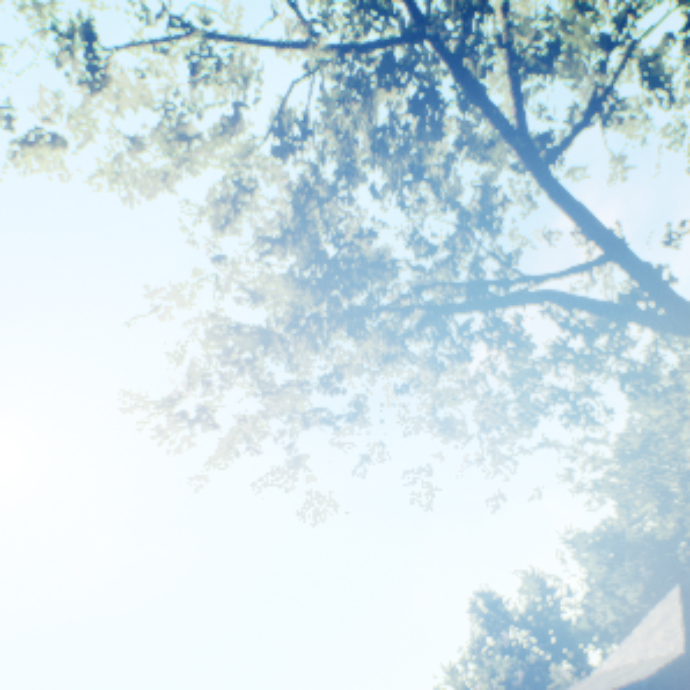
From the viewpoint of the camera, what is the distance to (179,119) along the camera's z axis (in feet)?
49.8

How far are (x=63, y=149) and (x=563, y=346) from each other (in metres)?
12.7

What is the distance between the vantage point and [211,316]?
19.7m

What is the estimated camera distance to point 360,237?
16.5m

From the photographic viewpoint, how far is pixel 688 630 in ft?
87.5

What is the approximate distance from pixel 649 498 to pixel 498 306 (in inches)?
1886

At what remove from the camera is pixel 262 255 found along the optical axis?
55.7 feet

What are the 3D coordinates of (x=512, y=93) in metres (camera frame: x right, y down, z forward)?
(3.90, -5.53, 18.15)

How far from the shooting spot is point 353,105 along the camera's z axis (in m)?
17.2

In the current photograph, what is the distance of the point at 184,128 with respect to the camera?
15.2m

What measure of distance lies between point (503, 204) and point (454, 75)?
14.8 ft

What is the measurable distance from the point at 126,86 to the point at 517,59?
779 centimetres

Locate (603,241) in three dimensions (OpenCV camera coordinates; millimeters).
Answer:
(5711, -2108, 16743)

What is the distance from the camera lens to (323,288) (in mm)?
17037

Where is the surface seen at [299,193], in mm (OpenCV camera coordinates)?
(-944, -3132, 17182)

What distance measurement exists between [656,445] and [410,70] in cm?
5280

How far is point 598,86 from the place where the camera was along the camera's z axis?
1782cm

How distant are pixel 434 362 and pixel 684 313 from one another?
8.75 m
